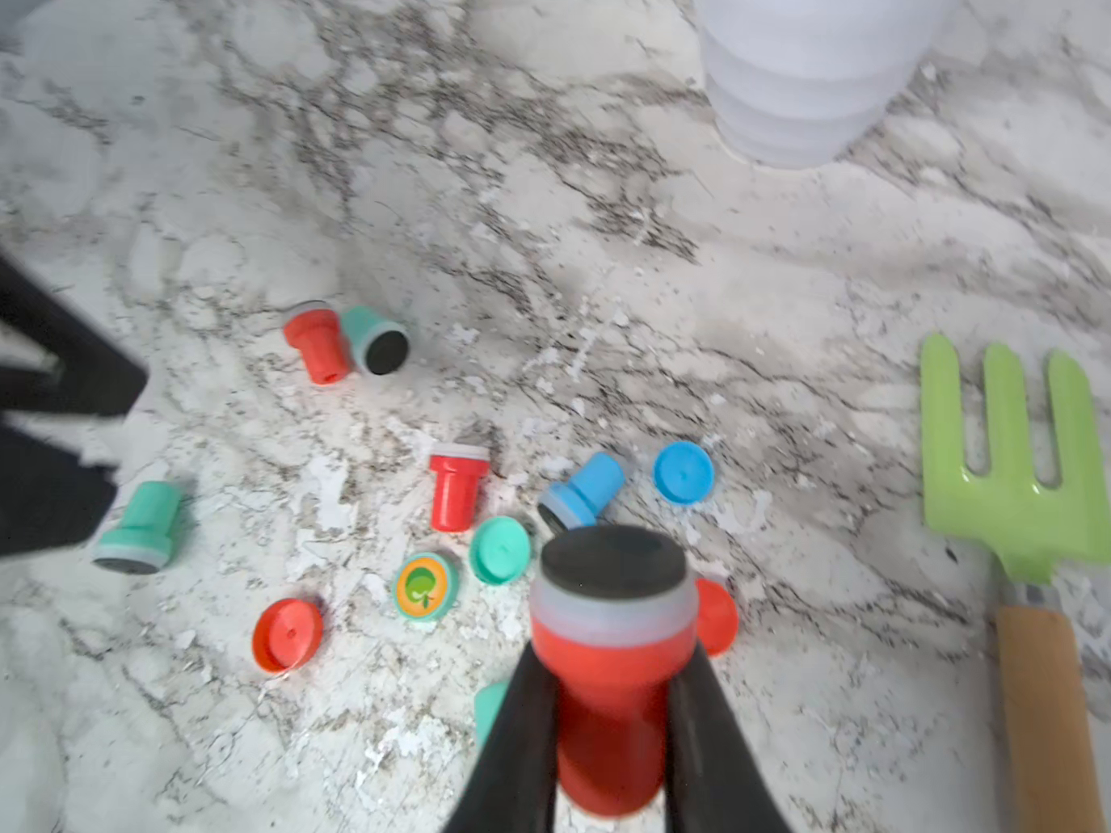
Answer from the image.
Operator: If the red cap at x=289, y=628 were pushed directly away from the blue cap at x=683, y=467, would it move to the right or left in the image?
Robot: Left
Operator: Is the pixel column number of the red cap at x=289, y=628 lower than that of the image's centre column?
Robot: Yes
